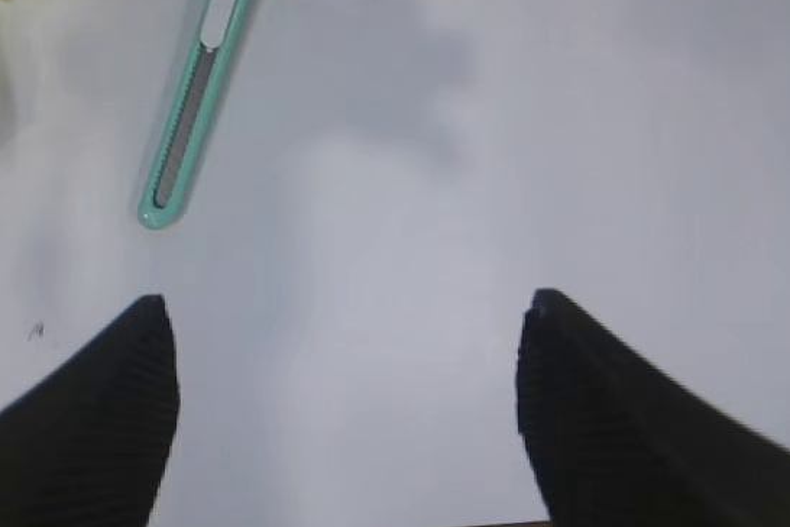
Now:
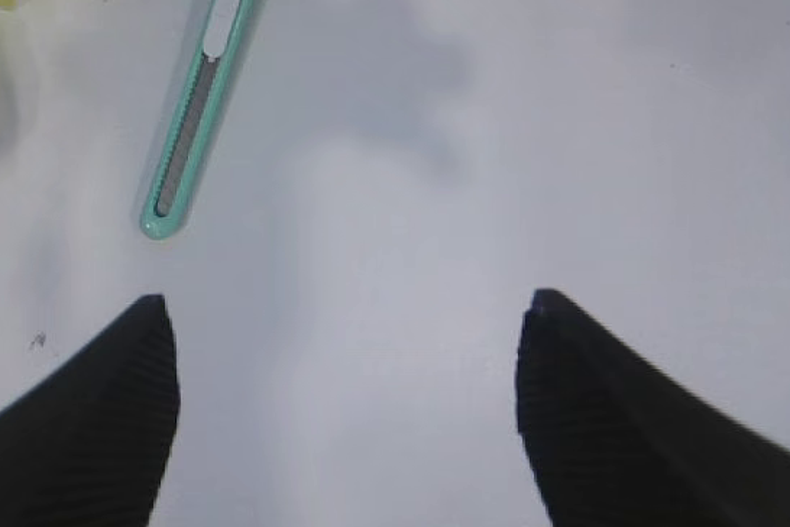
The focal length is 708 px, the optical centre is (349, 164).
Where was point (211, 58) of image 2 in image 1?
[210, 49]
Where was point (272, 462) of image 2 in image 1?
[271, 452]
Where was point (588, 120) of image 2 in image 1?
[586, 111]
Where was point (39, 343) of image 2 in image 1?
[37, 333]
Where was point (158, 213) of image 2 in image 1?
[156, 204]
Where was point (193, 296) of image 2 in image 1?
[191, 287]
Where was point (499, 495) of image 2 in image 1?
[497, 485]
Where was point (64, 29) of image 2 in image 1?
[61, 20]
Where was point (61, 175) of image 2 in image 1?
[59, 167]
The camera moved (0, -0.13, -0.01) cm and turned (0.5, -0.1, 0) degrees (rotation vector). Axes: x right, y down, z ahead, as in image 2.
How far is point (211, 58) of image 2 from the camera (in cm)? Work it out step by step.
In image 1: (210, 49)
Lens distortion: small
Corrected for the turn = (210, 49) rotated by (-0.5, 0.1, 0) degrees = (211, 55)
Shift in y = 55 - 58 = -3 px, too small to triangulate
Estimated depth ≈ 28.1 cm
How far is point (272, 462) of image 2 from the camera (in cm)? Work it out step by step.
In image 1: (271, 452)
Lens distortion: small
Corrected for the turn = (271, 452) rotated by (-0.5, 0.1, 0) degrees = (272, 459)
Shift in y = 459 - 462 = -3 px, too small to triangulate
Estimated depth ≈ 29.6 cm
